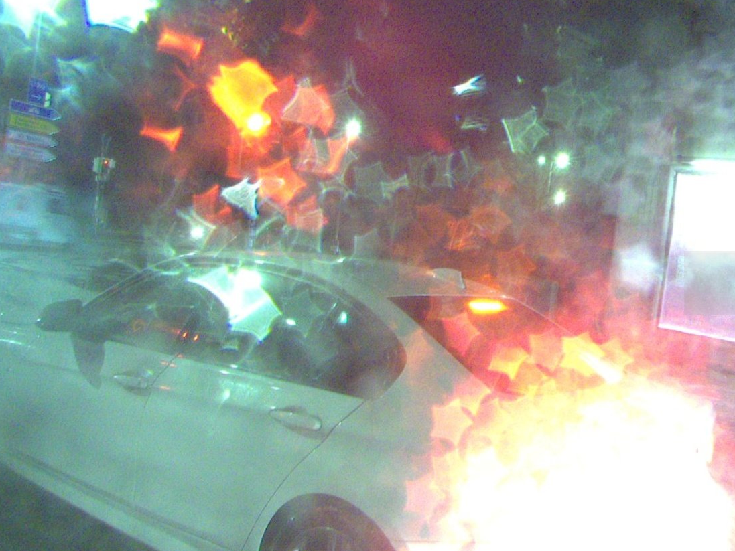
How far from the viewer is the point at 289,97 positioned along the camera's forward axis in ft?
210

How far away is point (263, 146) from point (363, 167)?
64.6 meters

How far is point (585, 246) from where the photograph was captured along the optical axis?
1512cm

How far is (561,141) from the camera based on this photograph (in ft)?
113

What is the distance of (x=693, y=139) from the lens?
33.0 ft

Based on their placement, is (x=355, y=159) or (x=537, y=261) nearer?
(x=537, y=261)

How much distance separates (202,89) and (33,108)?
4763cm

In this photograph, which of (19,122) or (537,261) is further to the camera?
(19,122)

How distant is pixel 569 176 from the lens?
115 feet

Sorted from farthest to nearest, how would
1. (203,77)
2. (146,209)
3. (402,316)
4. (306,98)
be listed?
(203,77), (306,98), (146,209), (402,316)

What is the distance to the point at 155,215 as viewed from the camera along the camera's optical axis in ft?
170

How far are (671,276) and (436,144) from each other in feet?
68.7

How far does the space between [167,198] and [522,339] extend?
52.4 m

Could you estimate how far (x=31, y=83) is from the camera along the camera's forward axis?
1043 inches

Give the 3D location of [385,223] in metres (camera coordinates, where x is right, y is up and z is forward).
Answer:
(2.15, 5.52, 73.93)

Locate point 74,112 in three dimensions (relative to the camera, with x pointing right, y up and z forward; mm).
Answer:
(-11042, 6041, 27359)

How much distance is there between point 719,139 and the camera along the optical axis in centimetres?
979

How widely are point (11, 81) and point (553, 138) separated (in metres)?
24.3

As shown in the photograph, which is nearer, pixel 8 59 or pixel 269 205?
pixel 269 205

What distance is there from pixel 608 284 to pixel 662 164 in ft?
10.7

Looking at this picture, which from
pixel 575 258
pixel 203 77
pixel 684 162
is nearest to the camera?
pixel 684 162

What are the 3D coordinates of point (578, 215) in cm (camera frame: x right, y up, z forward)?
(559, 154, 1688)

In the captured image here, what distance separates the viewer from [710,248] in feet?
32.0
